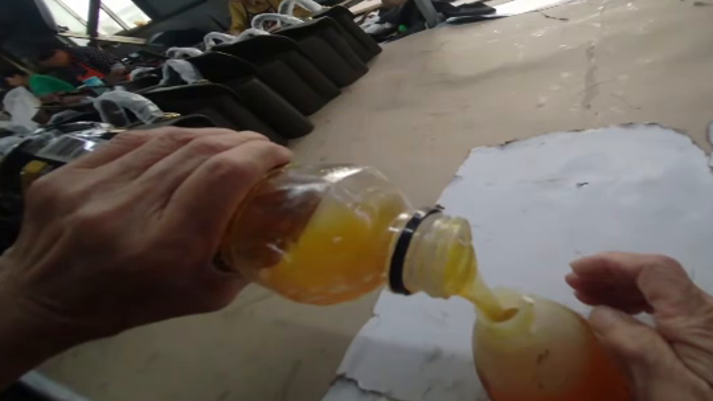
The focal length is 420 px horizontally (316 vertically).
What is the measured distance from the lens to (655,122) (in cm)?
34.1

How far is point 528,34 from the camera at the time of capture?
63.0 cm

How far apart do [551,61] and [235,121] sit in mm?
487

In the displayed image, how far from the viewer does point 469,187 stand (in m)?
0.399

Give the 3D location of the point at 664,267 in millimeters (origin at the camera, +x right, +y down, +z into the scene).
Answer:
(125, 37, 168)

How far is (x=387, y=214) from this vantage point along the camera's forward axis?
162mm

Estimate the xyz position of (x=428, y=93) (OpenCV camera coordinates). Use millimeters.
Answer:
(113, -225, 645)

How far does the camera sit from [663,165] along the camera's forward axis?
0.298 meters

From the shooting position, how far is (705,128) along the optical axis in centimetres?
30.3

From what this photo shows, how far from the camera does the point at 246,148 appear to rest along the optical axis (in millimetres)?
172

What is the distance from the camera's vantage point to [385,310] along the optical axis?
0.332 m

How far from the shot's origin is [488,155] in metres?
0.426

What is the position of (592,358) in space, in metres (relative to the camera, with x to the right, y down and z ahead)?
(0.096, 0.084, 0.182)
